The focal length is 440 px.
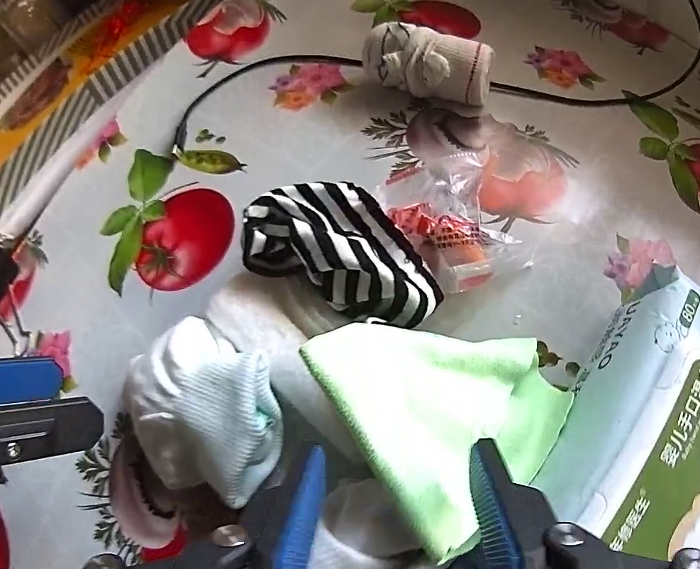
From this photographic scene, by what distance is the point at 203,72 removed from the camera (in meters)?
0.29

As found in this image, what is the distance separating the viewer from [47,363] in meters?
0.15

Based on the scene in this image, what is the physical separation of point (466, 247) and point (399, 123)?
0.364 feet

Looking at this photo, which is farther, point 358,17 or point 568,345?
point 358,17

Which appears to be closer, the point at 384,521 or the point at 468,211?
the point at 384,521

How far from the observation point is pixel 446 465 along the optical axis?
0.12 metres

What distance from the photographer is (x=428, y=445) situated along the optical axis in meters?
0.12

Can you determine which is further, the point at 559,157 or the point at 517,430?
the point at 559,157

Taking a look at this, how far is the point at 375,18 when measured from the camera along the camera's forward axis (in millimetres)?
306

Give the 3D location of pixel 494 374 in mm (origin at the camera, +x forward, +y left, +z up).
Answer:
(150, -52, -32)

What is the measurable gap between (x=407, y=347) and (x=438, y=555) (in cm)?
6.7

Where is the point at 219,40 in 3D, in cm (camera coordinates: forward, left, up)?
(29.1, 10.4, 19.0)

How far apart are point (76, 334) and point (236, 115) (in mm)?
174

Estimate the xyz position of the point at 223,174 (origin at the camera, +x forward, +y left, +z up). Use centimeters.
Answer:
(25.5, 7.8, 6.8)

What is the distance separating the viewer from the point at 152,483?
7.19 inches

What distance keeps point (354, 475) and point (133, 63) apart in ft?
1.26

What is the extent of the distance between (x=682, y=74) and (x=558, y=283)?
0.26 meters

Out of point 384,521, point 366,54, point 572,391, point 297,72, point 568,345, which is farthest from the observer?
point 297,72

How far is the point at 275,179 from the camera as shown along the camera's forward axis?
0.808ft

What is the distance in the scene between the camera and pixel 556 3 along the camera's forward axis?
1.011 ft

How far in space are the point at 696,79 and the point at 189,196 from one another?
40.8 centimetres

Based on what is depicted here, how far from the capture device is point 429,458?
0.12 m

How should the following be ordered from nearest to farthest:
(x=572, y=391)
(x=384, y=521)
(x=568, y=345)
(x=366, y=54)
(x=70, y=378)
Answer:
1. (x=384, y=521)
2. (x=572, y=391)
3. (x=568, y=345)
4. (x=70, y=378)
5. (x=366, y=54)
